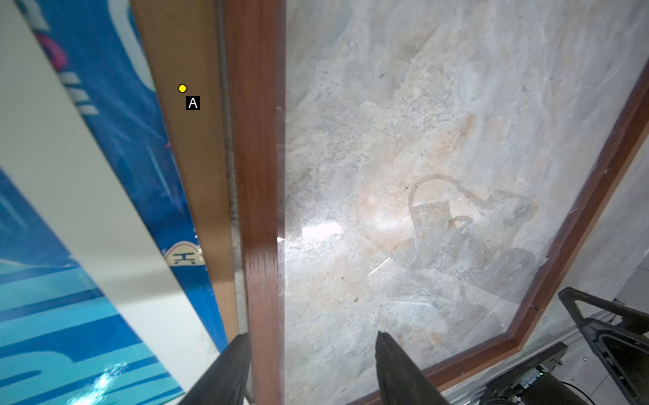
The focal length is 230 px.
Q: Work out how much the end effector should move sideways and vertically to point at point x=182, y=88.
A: 4.4 centimetres to the left / 8.9 centimetres up
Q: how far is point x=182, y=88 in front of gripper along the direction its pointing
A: 2.8 centimetres
